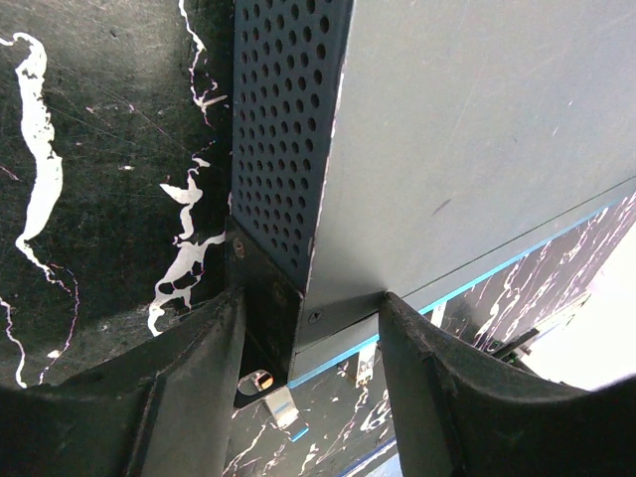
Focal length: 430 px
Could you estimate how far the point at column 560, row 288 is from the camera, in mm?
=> Estimated at 582mm.
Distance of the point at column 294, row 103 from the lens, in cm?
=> The camera is 9.7cm from the point at column 294, row 103.
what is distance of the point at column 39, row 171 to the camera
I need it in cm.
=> 9.9cm.
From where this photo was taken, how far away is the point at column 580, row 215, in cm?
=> It's about 25.5cm away.
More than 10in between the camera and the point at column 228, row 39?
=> No.
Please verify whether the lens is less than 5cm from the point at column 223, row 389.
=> No.
